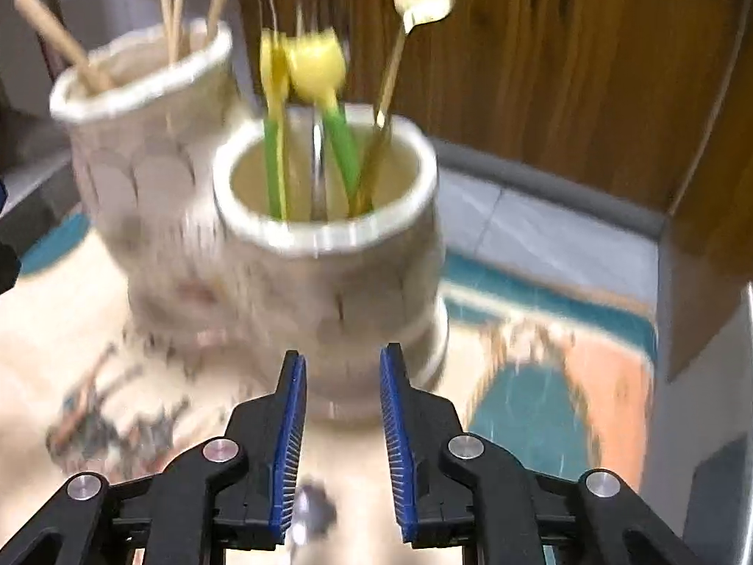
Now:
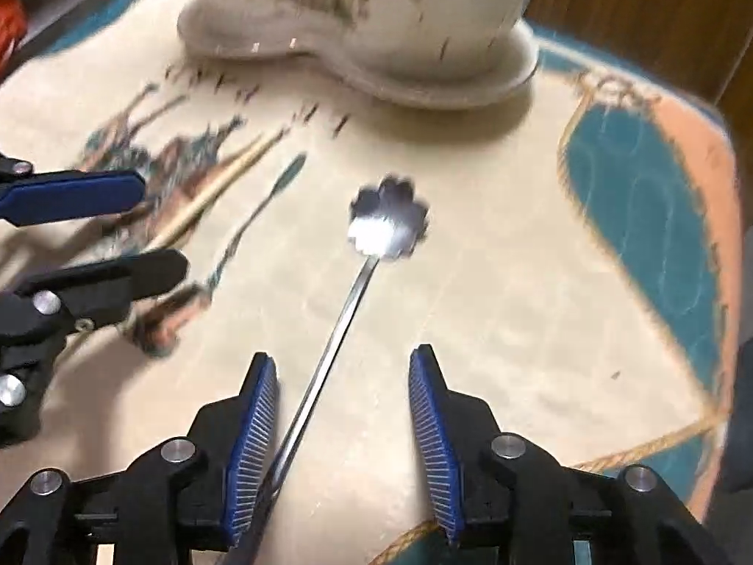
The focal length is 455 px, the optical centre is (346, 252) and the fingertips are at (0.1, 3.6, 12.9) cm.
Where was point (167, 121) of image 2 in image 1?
[129, 392]
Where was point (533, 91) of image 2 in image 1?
[445, 360]
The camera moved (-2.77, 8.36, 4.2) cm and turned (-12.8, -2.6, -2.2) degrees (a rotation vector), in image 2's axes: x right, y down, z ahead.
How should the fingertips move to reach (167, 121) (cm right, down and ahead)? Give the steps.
In image 1: (129, 392)
Lens distortion: too large to triangulate
Depth ≈ 19.7 cm
Right of the camera ≈ -8.5 cm
Down from the camera ≈ -6.2 cm
From the fingertips = (right, down, depth) - fingertips = (-8.5, -6.2, 19.7) - (0.1, 3.6, 12.9) = (-8.6, -9.8, 6.8) cm
Between the fingers? no
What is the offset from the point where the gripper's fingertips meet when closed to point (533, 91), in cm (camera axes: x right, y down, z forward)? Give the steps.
In image 1: (445, 360)
Lens distortion: too large to triangulate
Depth ≈ 19.7 cm
Right of the camera ≈ 9.1 cm
Down from the camera ≈ -7.8 cm
From the fingertips = (right, down, depth) - fingertips = (9.1, -7.8, 19.7) - (0.1, 3.6, 12.9) = (9.0, -11.4, 6.8) cm
Between the fingers? no
